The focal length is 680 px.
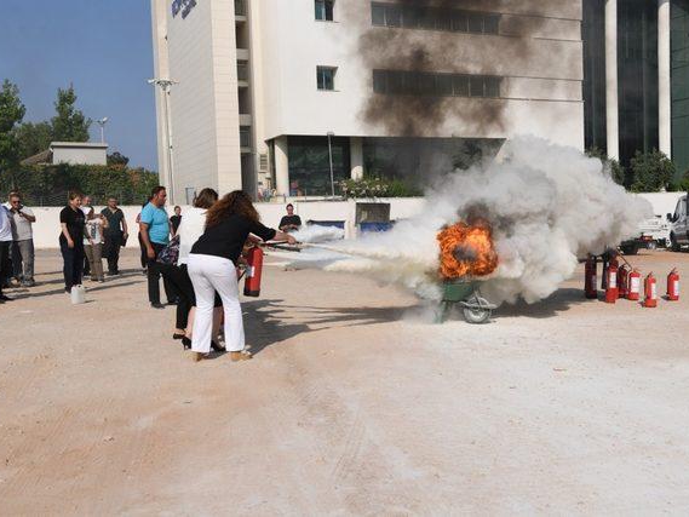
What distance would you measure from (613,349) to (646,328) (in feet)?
4.67

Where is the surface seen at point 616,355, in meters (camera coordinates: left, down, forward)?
(-2.83, 1.00, 7.04)

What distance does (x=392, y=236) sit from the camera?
8.94 metres

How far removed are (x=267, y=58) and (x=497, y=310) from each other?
33.0 metres

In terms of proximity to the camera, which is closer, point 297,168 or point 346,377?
point 346,377

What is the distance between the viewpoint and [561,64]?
2701cm

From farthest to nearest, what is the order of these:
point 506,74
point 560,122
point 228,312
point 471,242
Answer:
point 560,122, point 506,74, point 471,242, point 228,312

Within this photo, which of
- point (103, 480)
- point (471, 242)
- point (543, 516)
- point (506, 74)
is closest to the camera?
point (543, 516)

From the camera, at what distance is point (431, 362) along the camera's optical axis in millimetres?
6843

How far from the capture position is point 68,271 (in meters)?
12.3

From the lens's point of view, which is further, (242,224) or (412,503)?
(242,224)

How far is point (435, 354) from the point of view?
7217mm

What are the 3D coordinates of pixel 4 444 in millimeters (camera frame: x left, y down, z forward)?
(2439, 1337, 4932)

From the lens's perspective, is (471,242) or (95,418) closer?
(95,418)

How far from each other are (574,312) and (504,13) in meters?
14.5

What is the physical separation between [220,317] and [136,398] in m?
2.06

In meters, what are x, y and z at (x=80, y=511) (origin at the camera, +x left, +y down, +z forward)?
(1.46, 1.40, 3.81)

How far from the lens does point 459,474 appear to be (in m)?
4.14

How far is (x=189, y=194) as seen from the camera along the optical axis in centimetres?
3964

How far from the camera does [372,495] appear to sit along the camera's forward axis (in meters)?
3.87

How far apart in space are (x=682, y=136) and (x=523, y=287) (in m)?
48.8

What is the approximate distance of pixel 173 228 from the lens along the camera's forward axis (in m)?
12.8

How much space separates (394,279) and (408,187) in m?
25.1
